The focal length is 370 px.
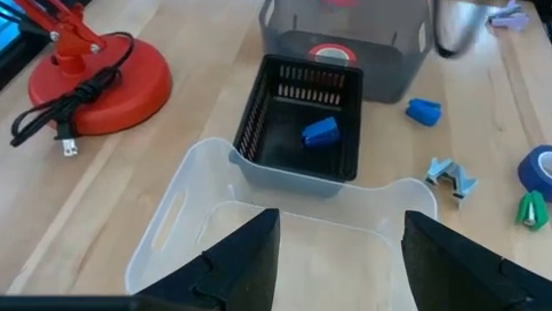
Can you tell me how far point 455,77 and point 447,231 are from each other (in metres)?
0.475

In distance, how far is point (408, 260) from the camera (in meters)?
0.096

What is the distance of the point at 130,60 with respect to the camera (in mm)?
447

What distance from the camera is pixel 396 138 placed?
0.419 metres

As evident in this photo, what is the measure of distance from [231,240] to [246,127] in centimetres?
27.9

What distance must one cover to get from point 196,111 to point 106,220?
0.508 feet

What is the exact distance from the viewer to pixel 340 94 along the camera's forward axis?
0.431 m

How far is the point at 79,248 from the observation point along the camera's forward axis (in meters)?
0.330

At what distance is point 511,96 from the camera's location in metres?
0.472

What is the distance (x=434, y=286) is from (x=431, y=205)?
21.0cm

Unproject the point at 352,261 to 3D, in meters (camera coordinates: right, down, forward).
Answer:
(0.069, 0.095, 0.326)

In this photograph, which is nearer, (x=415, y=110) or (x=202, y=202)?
(x=202, y=202)

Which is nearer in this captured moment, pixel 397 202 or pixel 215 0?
pixel 397 202

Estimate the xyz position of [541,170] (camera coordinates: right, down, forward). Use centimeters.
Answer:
(27.8, 1.6, 36.5)

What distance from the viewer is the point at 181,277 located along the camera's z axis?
67 mm

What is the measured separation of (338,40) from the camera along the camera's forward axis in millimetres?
531

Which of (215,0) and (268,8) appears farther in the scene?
(215,0)

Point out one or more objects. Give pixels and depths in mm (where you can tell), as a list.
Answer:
- black basket (280, 140): 411 mm
- small blue stapler (320, 133): 393 mm
- grey stapler remover (450, 175): 370 mm
- clear bin (183, 221)
